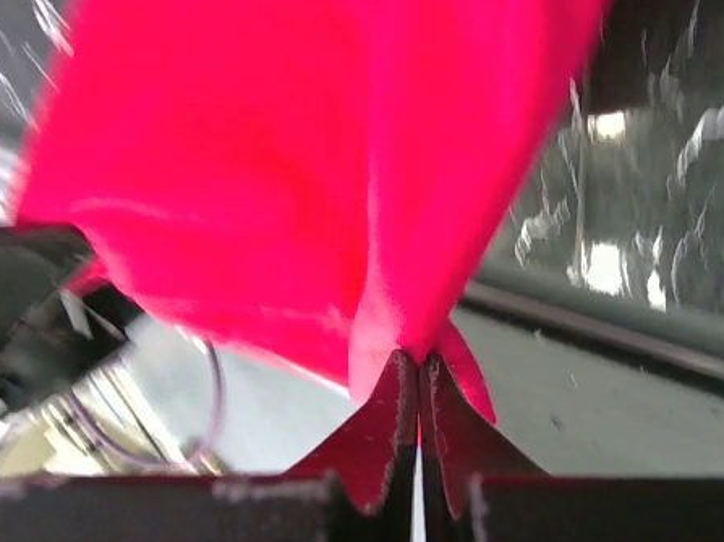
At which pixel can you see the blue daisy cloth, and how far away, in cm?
I don't see the blue daisy cloth anywhere in the frame.
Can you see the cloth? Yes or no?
yes
